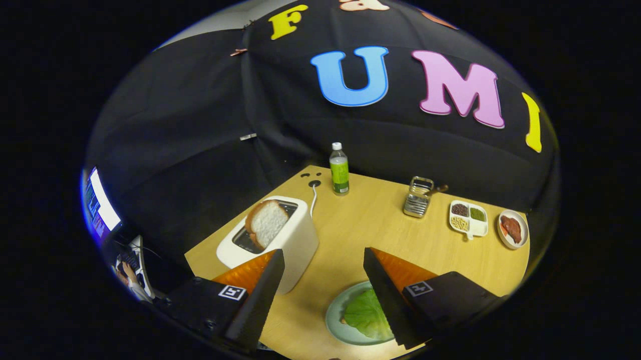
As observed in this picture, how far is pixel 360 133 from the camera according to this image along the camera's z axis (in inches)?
25.07

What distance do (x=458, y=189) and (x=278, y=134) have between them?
0.97 m

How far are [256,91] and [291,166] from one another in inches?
23.41

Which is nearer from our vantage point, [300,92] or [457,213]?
[457,213]

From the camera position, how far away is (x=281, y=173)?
103.9cm

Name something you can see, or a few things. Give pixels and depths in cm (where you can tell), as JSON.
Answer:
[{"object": "round pale plate", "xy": [334, 315]}, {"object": "green bottle", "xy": [339, 172], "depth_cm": 54.6}, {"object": "leafy greens", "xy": [366, 315]}, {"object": "divided white dish", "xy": [469, 219]}, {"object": "small bowl", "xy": [513, 229]}, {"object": "metal wire rack", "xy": [418, 197]}]

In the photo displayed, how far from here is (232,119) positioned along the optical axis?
29.25 inches

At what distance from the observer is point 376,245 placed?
0.39 metres

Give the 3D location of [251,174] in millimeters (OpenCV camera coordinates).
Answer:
(-452, -88, 927)

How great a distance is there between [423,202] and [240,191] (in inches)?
36.09

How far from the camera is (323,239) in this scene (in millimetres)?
433

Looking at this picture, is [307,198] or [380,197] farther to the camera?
[307,198]

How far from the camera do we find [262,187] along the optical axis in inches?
39.74

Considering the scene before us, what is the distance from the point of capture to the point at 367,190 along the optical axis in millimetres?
620

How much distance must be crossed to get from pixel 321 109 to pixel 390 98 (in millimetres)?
309

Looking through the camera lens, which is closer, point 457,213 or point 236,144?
point 457,213

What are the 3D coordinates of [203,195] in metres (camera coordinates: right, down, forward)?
(-0.644, 0.054, 0.691)

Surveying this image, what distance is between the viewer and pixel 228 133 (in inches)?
29.37
